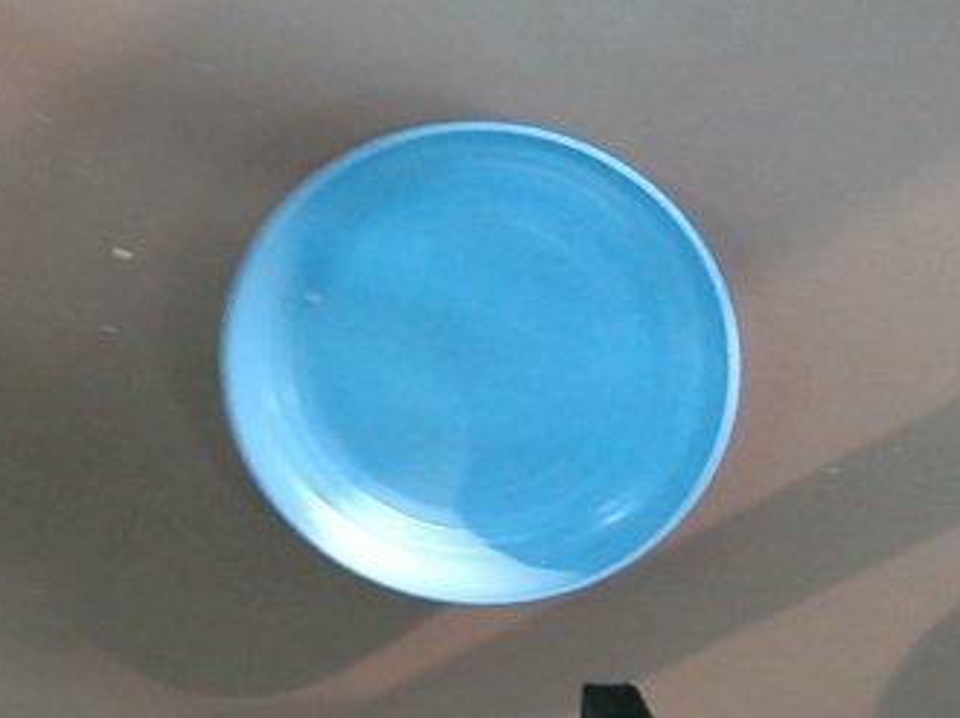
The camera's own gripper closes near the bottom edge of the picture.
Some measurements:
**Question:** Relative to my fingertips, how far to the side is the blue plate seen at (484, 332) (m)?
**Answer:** right 0.068 m

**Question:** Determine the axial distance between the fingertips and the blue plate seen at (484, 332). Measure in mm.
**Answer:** approx. 296 mm

